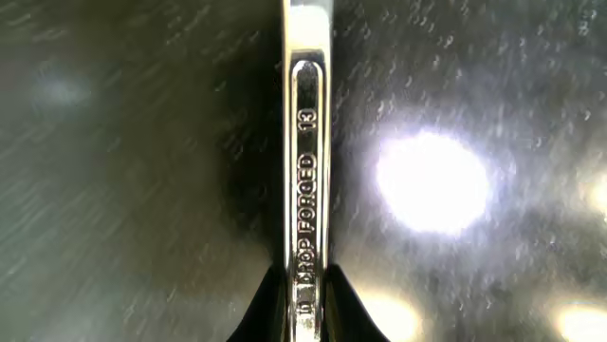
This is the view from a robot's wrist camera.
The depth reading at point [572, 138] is 87 mm.
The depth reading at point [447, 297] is 104 mm.
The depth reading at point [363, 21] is 78 mm.
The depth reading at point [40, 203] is 95 mm.
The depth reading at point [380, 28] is 79 mm.
